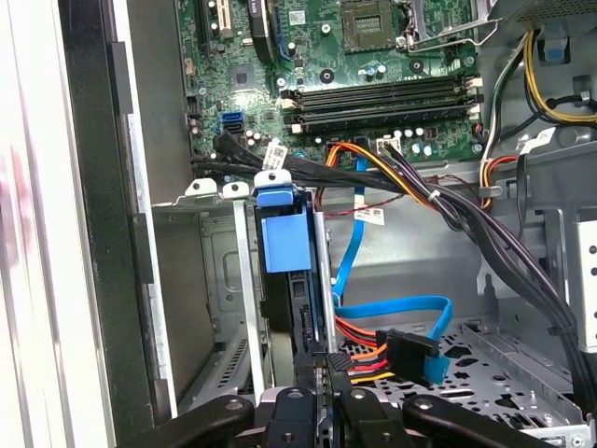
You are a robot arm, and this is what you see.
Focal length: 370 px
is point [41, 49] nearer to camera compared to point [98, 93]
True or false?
false
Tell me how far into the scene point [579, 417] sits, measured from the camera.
around 17.9 centimetres
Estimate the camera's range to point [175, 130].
around 27.3 centimetres
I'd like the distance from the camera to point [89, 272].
around 34.2 centimetres
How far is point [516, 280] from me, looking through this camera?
around 20.7 centimetres
